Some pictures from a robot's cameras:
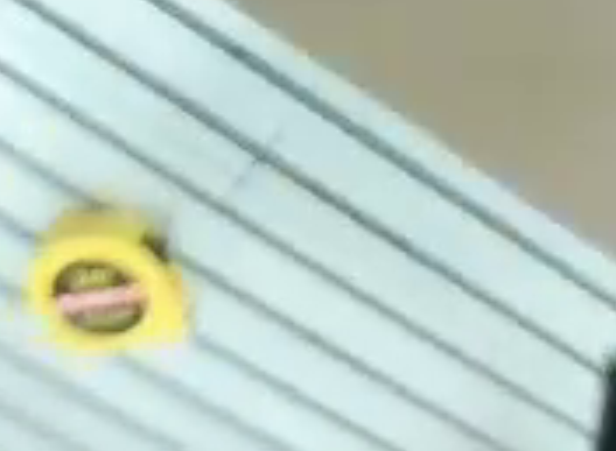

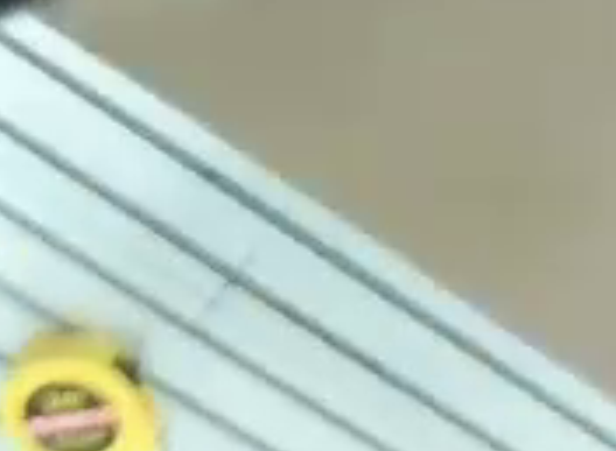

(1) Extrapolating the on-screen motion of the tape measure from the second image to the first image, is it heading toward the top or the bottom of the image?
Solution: the top
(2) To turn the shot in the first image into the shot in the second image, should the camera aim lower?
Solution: no
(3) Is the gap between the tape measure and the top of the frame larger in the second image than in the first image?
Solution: yes
